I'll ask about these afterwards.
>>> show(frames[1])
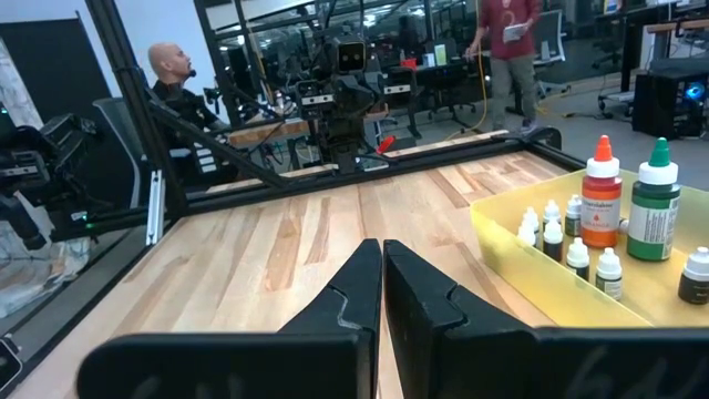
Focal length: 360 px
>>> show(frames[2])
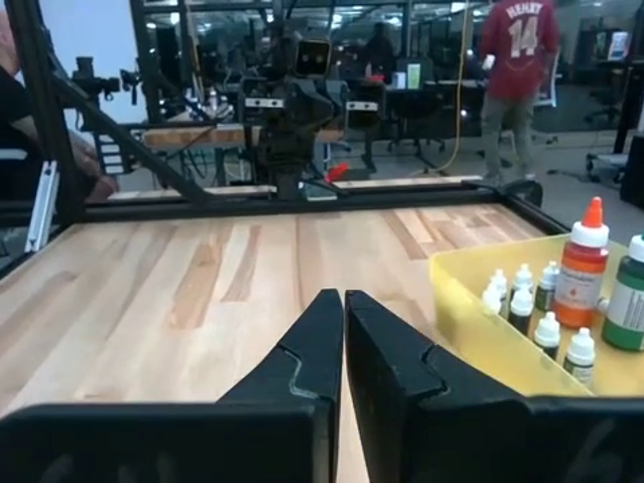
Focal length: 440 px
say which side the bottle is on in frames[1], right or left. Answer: right
